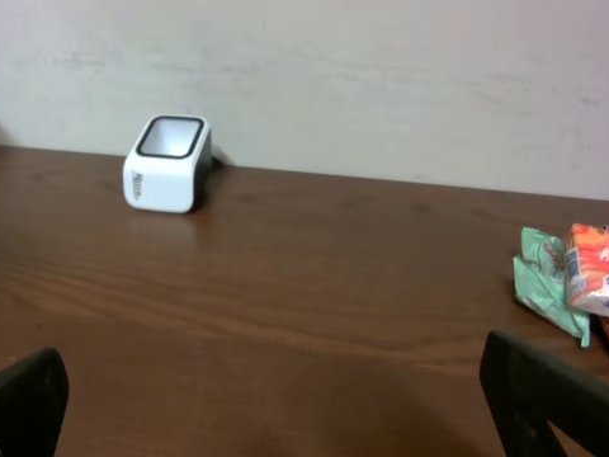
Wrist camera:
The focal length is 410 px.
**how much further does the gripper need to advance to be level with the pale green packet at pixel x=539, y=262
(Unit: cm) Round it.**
approximately 26 cm

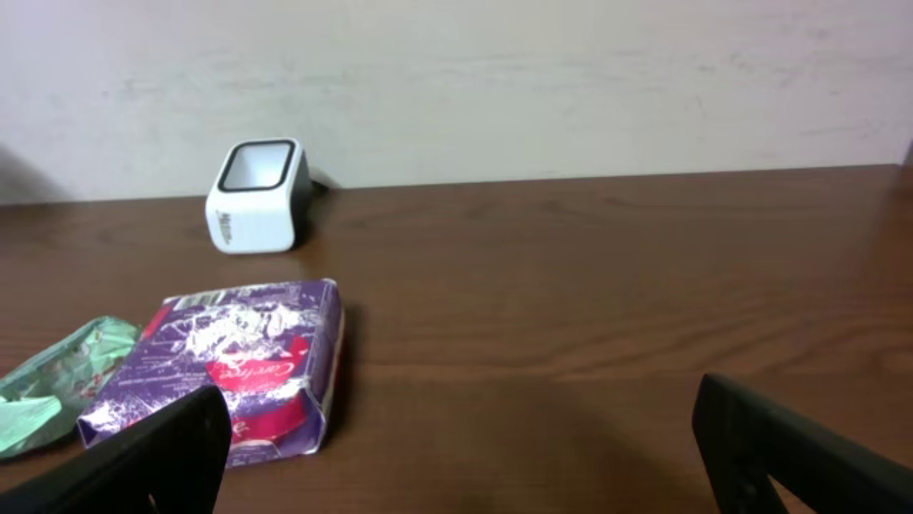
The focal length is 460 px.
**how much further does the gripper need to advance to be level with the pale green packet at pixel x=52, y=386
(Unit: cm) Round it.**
approximately 15 cm

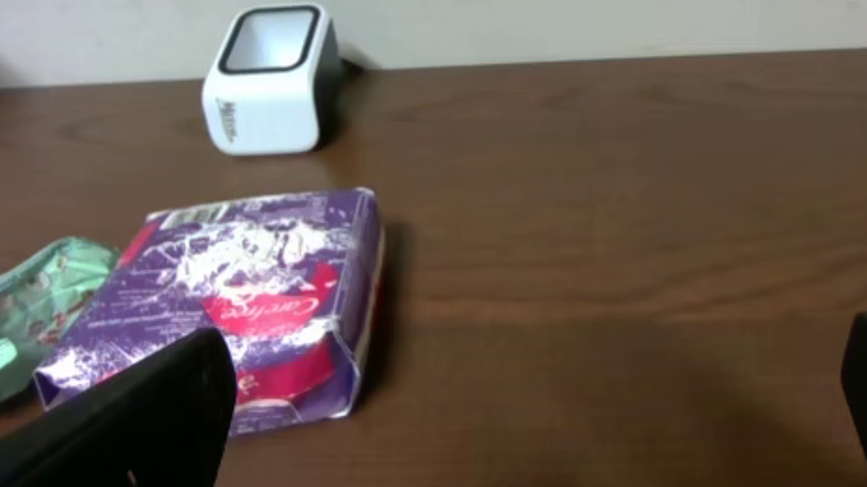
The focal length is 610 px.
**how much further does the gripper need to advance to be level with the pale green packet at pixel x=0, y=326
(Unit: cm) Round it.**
approximately 15 cm

